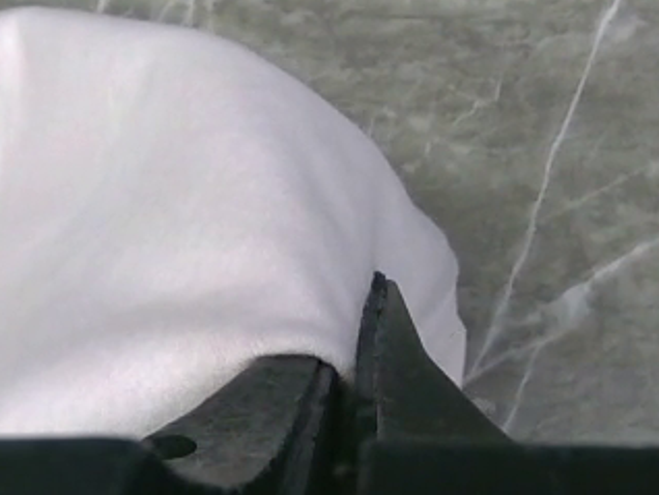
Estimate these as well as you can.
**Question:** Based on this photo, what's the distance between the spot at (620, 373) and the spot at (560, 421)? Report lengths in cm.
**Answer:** 3.1

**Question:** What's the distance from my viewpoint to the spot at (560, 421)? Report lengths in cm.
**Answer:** 32.5

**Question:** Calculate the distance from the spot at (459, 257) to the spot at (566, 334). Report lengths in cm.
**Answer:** 5.4

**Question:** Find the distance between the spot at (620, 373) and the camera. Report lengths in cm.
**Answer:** 32.6

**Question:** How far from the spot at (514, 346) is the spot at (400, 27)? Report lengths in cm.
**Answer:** 13.9

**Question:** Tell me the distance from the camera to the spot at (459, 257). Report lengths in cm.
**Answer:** 32.9

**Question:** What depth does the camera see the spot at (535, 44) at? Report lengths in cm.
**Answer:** 33.3

